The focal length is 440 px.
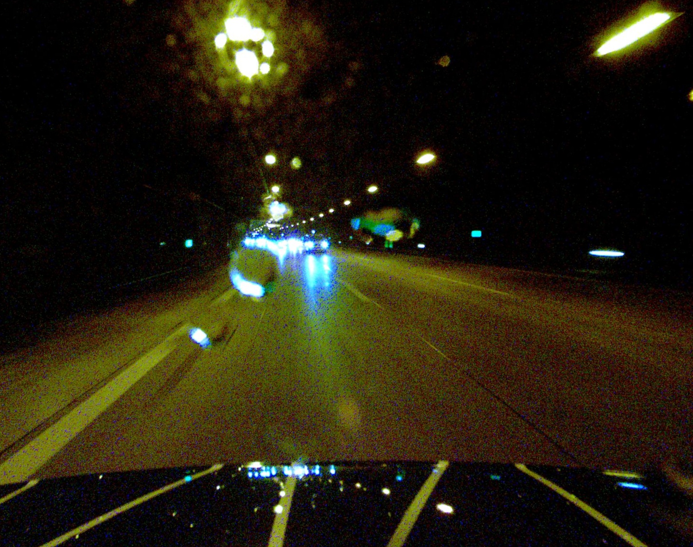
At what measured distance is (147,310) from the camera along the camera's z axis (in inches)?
408

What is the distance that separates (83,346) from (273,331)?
126 inches

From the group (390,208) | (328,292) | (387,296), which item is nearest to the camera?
(387,296)

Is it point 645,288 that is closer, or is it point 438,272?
point 645,288

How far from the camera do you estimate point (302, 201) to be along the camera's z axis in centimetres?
4112

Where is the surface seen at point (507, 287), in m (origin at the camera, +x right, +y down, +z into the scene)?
(4.56, 0.38, 13.24)

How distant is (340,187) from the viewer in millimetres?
29307

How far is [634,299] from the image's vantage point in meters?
10.6

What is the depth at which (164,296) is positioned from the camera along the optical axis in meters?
13.1

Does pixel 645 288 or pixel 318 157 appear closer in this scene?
pixel 645 288

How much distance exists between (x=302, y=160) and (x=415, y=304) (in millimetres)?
10788

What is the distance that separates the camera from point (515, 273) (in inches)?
700

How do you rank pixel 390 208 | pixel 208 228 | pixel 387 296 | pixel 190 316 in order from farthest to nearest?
pixel 390 208 > pixel 208 228 > pixel 387 296 > pixel 190 316

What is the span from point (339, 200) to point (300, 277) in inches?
909

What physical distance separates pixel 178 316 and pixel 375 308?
4.48 meters

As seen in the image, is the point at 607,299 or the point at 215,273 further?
the point at 215,273

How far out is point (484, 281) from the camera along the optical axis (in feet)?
49.5

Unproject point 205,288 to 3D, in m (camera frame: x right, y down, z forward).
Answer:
(-5.00, 0.53, 14.96)

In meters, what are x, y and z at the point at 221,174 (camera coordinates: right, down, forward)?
(-6.75, -5.35, 22.63)

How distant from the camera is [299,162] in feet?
63.1

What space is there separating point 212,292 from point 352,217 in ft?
168

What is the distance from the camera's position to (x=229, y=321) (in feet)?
29.4

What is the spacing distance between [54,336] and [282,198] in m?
31.7
